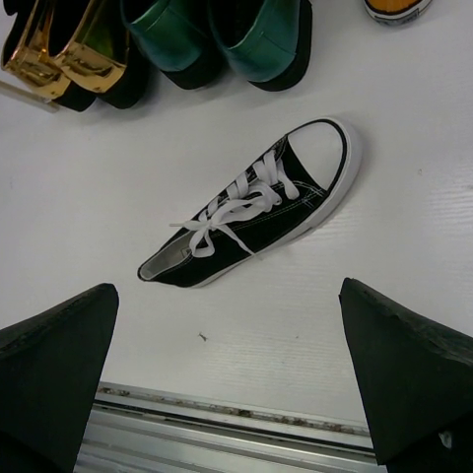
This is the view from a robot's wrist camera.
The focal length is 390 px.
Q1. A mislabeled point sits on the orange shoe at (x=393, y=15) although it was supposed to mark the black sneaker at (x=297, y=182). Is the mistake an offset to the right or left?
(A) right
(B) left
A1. A

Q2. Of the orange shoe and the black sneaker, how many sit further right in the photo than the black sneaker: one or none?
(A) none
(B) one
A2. B

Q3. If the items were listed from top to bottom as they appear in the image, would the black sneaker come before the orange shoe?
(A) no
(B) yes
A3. A

